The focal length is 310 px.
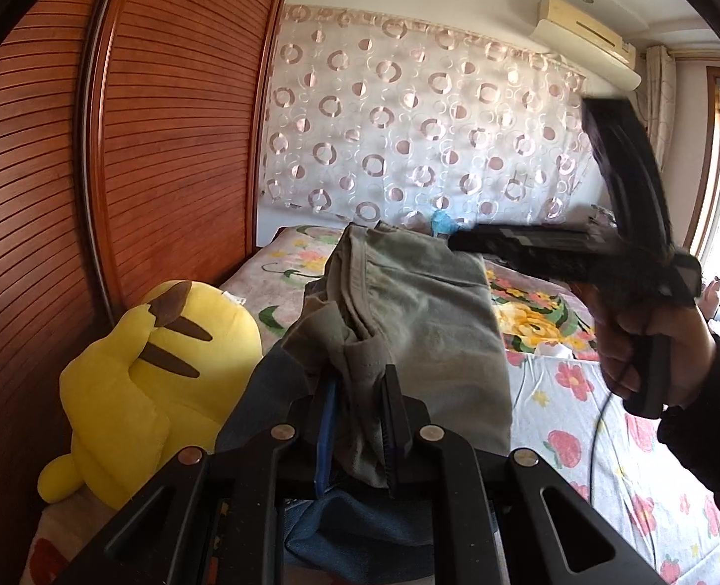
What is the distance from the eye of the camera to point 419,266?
8.74 inches

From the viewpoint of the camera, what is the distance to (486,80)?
124.5 cm

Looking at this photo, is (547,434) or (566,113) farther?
(566,113)

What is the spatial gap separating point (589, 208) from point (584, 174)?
0.22m

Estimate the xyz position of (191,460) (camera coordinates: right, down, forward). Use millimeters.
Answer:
(-42, 42, 60)

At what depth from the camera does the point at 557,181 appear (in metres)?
1.42

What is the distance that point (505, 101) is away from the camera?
128.4cm

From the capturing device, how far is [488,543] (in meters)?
0.04

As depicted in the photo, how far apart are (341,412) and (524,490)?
66 mm

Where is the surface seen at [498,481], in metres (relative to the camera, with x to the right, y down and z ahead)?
(0.034, 0.046, 0.059)

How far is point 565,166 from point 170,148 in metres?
1.85

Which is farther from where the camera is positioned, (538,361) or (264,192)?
(264,192)

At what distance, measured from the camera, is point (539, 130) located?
4.319 ft

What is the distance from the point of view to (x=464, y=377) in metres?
0.14

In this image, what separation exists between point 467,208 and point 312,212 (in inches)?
34.69

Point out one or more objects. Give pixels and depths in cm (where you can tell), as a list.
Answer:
- slatted wooden wardrobe (169, 140): 44.6 cm
- blue denim garment (362, 542): 9.4 cm
- dark sleeve (715, 383)
- circle-patterned curtain (417, 115): 140.1 cm
- yellow plush toy (159, 383): 27.3 cm

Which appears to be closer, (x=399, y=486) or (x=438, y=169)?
(x=399, y=486)

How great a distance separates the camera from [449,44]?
117.6 cm
